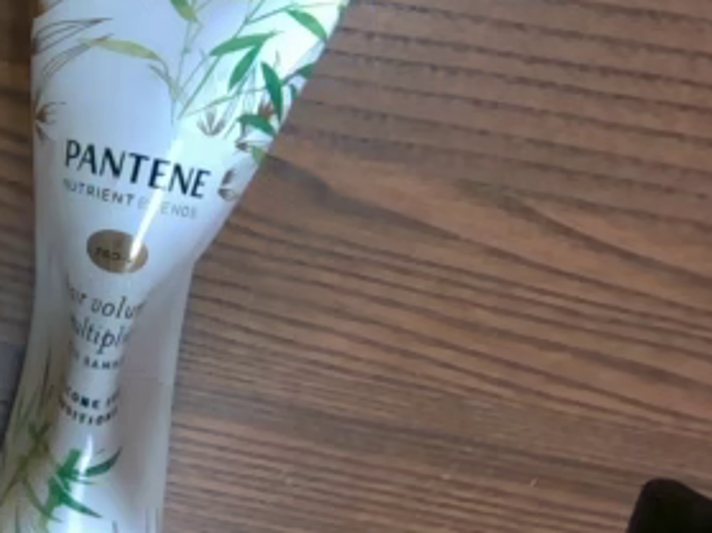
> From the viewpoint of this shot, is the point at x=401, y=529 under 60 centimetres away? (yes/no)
Yes.
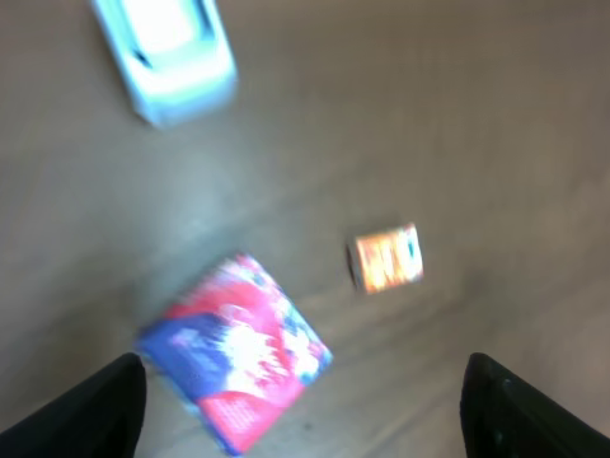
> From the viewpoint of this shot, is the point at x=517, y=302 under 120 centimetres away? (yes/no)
Yes.
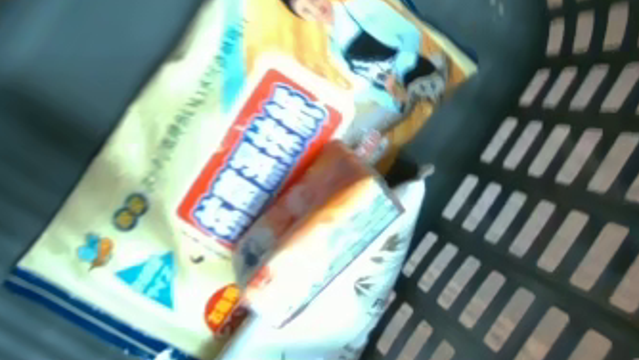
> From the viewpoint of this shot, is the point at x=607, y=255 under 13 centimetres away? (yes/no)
No.
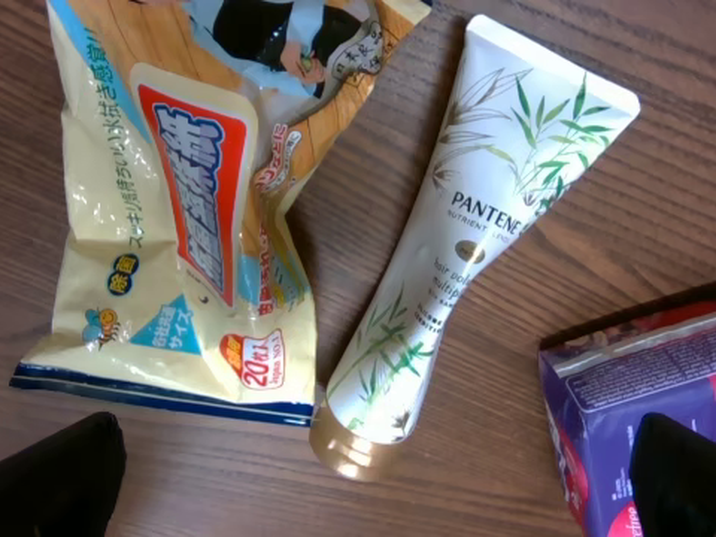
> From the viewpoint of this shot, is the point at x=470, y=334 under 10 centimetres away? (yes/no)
No.
